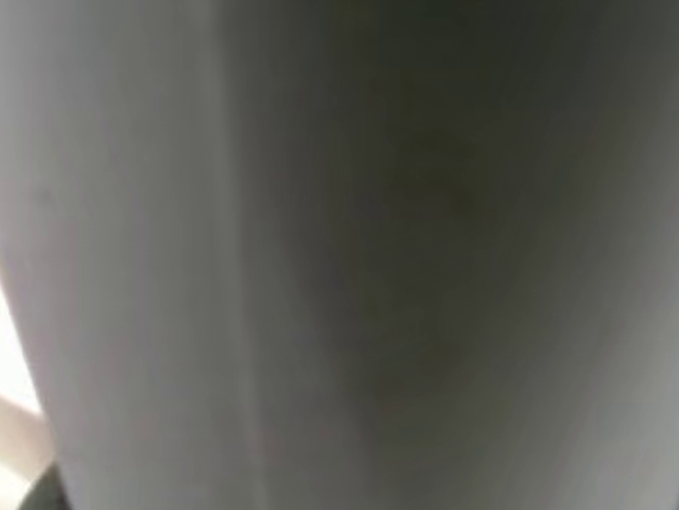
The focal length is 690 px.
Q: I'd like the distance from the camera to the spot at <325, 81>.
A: Looks like 3.9 centimetres.
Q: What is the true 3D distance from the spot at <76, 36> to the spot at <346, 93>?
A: Close to 1.5 centimetres.
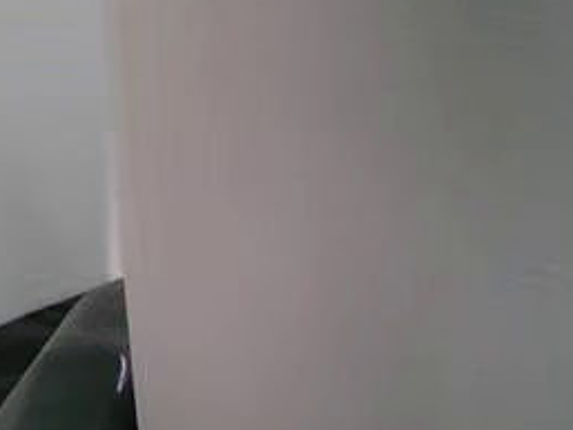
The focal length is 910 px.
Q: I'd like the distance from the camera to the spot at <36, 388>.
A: Looks like 6.4 centimetres.
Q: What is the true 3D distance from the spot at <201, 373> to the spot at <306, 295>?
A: Close to 0.9 centimetres.
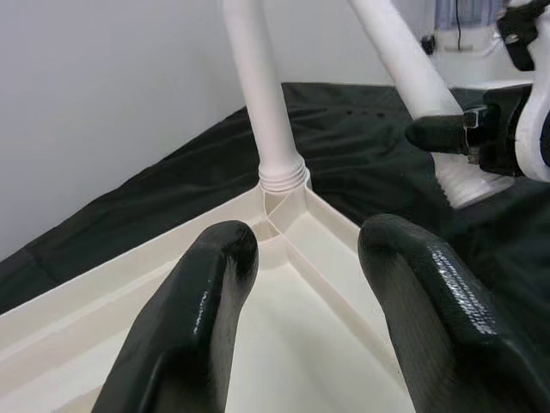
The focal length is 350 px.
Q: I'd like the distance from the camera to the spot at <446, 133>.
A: Looks like 23.5 centimetres.
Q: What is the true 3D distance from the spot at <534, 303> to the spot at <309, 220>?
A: Close to 17.1 centimetres.
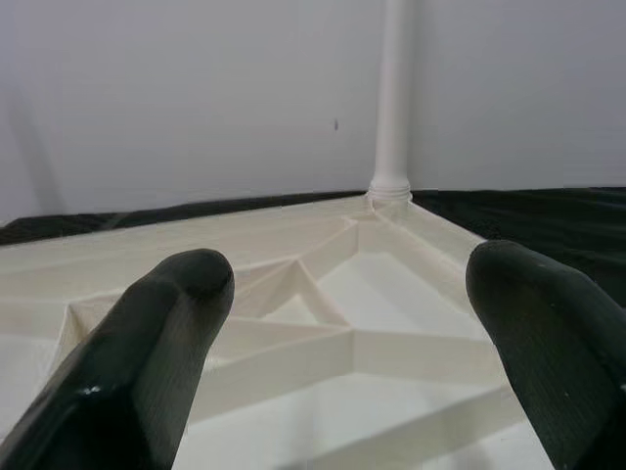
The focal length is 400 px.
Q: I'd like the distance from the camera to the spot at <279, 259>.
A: Looks like 35.4 centimetres.
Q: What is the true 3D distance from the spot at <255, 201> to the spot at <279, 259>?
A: Close to 18.4 centimetres.
